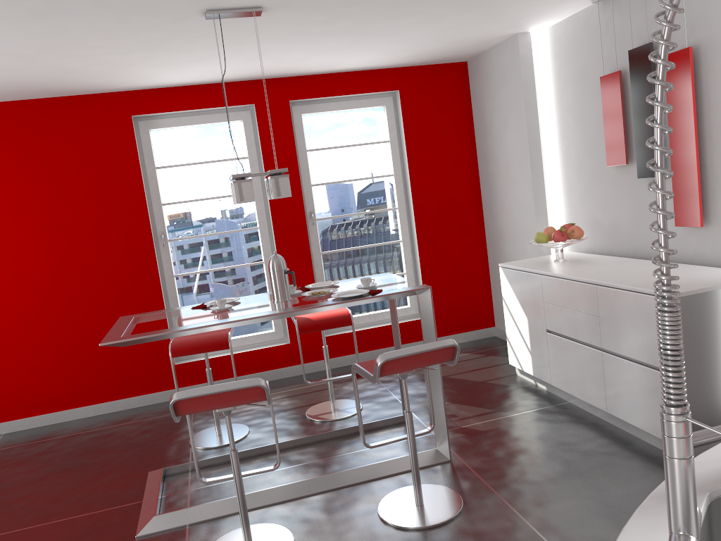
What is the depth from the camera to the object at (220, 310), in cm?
354.0
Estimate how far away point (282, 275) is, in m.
3.49
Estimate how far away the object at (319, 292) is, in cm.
359.9
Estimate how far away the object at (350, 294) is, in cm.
340.9
